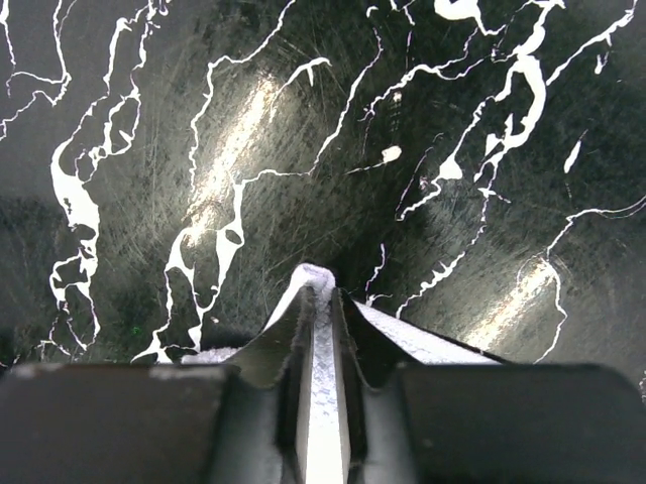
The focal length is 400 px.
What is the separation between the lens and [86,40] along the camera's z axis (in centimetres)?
13.4

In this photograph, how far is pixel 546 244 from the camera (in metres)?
0.139

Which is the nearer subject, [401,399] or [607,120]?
[401,399]

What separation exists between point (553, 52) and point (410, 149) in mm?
51

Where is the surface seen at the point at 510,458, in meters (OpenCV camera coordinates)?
(0.014, 0.016, 0.030)

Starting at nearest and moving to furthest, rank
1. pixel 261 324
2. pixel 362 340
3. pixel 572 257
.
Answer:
pixel 362 340 → pixel 572 257 → pixel 261 324

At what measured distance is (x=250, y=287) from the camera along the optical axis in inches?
6.15

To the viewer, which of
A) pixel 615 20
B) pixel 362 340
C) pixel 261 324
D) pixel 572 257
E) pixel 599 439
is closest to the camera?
pixel 599 439

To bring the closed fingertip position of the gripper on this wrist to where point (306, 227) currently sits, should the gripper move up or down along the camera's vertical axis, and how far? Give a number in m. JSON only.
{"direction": "up", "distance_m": 0.026}

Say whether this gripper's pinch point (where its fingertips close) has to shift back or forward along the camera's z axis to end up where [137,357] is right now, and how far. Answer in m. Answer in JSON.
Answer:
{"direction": "forward", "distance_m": 0.023}

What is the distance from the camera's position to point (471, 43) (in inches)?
4.82

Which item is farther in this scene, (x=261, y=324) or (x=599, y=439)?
(x=261, y=324)

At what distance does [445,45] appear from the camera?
123 mm

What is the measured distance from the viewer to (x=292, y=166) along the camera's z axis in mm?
140

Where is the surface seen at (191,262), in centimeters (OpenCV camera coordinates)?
(-5.3, 0.6, 15.5)

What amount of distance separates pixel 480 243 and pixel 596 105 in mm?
56

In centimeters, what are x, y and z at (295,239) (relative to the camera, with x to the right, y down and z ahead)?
(-1.2, -0.3, 14.8)

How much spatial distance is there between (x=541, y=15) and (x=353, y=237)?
0.091m

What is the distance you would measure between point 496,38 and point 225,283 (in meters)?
0.127

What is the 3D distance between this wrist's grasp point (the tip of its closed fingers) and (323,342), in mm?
18

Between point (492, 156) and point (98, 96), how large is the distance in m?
0.139

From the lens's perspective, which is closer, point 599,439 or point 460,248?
point 599,439

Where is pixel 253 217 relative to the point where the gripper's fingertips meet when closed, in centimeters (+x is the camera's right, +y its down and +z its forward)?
(-2.5, -3.0, -0.2)

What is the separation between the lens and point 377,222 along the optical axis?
0.143 metres

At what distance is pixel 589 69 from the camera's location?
0.397ft

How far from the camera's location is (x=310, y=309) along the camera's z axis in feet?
0.425

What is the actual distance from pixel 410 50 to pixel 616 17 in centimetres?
6.0
